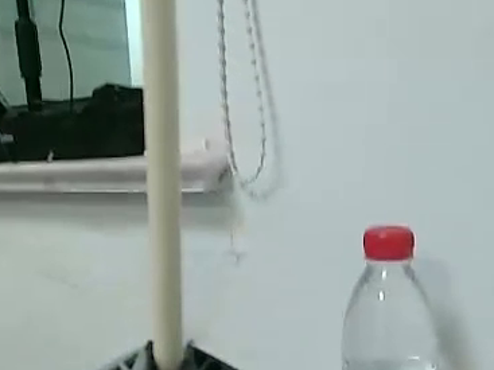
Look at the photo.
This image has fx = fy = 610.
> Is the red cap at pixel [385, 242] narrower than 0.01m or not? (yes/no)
no
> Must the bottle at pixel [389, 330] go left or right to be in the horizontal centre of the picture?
left
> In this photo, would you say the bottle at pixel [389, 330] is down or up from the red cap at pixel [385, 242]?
down
